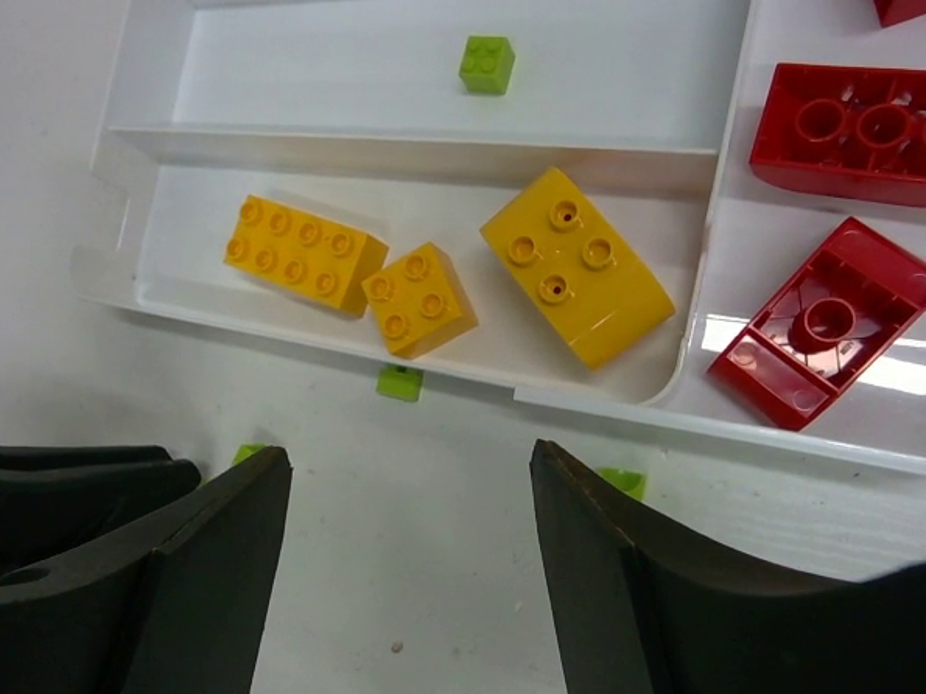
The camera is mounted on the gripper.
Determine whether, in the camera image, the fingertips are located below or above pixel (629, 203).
Below
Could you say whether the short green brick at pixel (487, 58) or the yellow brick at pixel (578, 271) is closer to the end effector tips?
yellow brick
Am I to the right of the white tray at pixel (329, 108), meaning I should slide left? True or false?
True
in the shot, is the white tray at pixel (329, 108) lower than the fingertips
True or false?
False
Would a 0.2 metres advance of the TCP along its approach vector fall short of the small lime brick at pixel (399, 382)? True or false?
False
